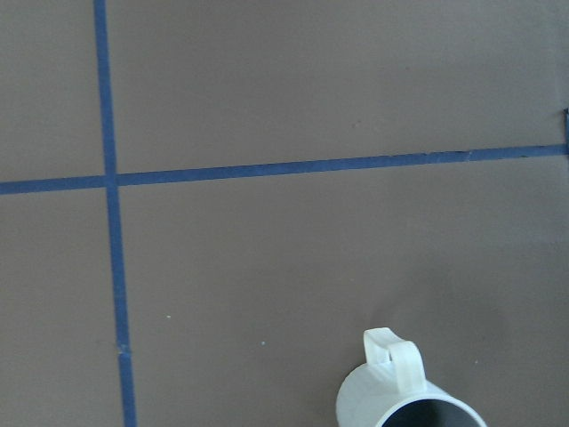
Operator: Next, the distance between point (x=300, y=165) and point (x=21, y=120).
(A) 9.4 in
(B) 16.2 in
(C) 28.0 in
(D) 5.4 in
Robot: (A) 9.4 in
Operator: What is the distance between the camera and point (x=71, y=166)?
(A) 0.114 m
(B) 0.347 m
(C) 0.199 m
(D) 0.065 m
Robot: (B) 0.347 m
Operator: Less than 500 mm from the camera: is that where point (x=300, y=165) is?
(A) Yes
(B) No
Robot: (A) Yes
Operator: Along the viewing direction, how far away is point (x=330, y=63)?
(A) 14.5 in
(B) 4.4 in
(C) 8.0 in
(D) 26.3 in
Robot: (A) 14.5 in
